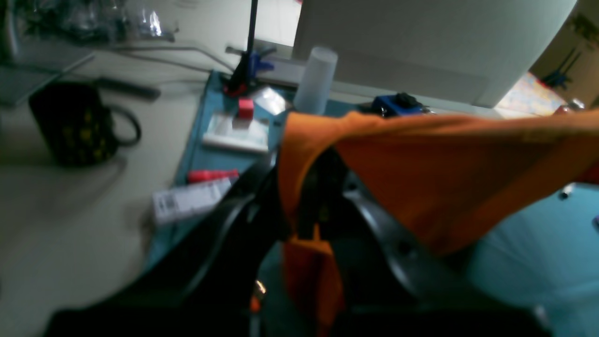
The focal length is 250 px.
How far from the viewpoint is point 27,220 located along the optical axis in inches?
12.33

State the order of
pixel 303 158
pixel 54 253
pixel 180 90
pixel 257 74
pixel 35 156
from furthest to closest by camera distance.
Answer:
pixel 257 74 → pixel 180 90 → pixel 35 156 → pixel 54 253 → pixel 303 158

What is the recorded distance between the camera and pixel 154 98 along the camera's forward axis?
0.522 meters

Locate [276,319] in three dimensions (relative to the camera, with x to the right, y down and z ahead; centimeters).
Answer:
(-3.4, 17.8, 30.3)

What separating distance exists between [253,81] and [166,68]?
208 millimetres

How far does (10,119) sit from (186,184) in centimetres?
30.8

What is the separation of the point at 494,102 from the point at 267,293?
40.16 inches

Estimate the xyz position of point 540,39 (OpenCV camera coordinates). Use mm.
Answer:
(716, -401, 754)

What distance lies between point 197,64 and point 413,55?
604 mm

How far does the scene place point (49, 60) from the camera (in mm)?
508

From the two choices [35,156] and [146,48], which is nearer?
[35,156]

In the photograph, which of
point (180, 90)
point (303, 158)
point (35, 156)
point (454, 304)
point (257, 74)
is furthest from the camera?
point (257, 74)

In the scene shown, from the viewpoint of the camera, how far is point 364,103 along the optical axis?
718mm

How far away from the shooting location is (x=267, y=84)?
0.671 meters

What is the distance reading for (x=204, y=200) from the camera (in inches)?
14.69

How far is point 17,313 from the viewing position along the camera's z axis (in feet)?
0.833

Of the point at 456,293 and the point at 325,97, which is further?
the point at 325,97

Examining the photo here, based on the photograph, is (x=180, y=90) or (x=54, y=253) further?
(x=180, y=90)

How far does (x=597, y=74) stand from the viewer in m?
2.214

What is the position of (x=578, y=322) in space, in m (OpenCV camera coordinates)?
(0.425, 0.234, 0.382)

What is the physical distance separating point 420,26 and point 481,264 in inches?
23.81

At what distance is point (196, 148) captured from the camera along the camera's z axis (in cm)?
45.9

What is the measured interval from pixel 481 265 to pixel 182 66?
761 mm
